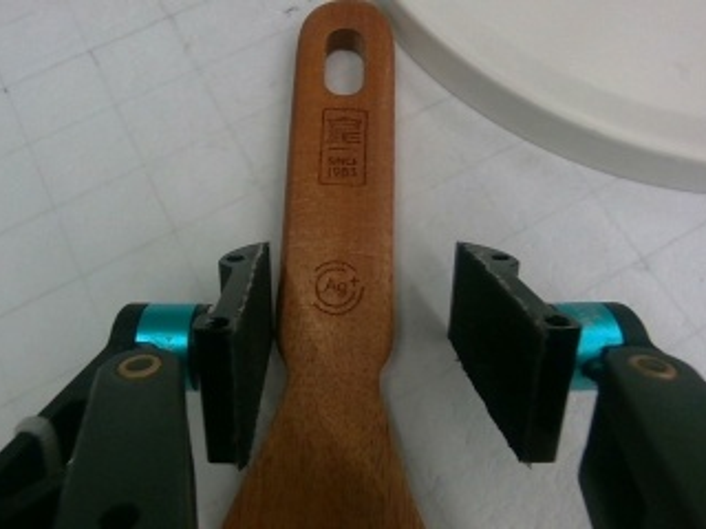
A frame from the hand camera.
<question>depth of the point at <528, 69>
In cm, please. Roughly is fine.</question>
<answer>12 cm</answer>
<question>depth of the point at <444, 80>
In cm, please. Roughly is fine.</question>
<answer>13 cm</answer>
<question>depth of the point at <583, 197>
In cm, please. Roughly is fine.</question>
<answer>12 cm</answer>
<question>depth of the point at <334, 344>
In cm, please. Roughly is fine.</question>
<answer>10 cm</answer>
<question>depth of the point at <69, 270>
In cm, please. Roughly is fine.</question>
<answer>11 cm</answer>
<question>depth of the point at <358, 422>
In cm, please. Roughly is fine.</question>
<answer>10 cm</answer>
<question>How much distance separates the camera from the point at <442, 186> (cm)? Roughly is fine.</question>
<answer>12 cm</answer>
